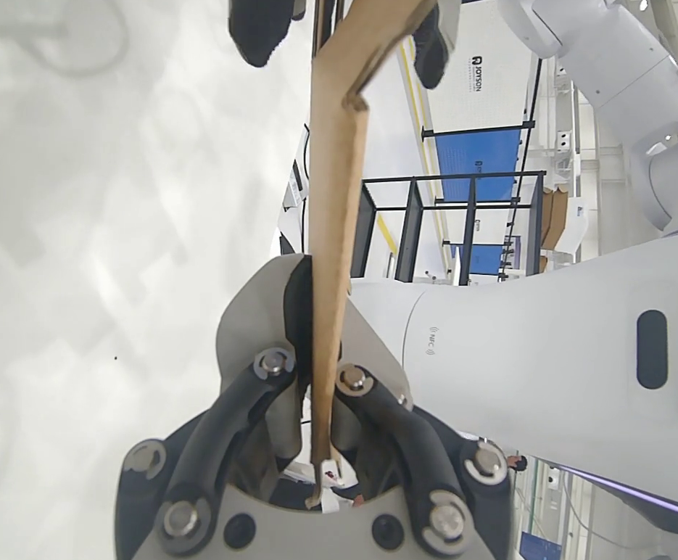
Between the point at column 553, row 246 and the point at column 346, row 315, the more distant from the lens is the point at column 553, row 246.
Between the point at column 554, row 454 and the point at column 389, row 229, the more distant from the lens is the point at column 389, row 229.
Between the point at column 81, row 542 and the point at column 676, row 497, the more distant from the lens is the point at column 676, row 497.
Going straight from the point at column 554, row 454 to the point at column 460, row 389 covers 11.6 cm.
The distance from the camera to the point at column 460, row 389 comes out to 44.0 cm.
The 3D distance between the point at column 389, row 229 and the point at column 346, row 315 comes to 293.9 cm.
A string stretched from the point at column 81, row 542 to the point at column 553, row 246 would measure 203.0 cm.
